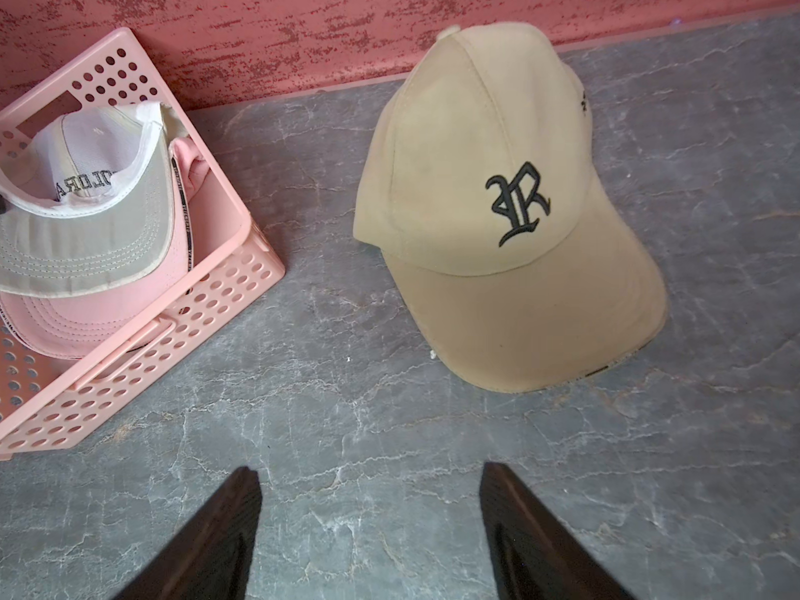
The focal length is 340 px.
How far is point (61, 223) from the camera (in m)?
0.315
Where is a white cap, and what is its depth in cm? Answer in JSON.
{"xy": [74, 244], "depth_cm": 31.5}
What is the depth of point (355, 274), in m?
0.294
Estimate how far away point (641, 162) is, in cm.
27.4
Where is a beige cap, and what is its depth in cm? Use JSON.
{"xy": [463, 129], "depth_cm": 20.8}
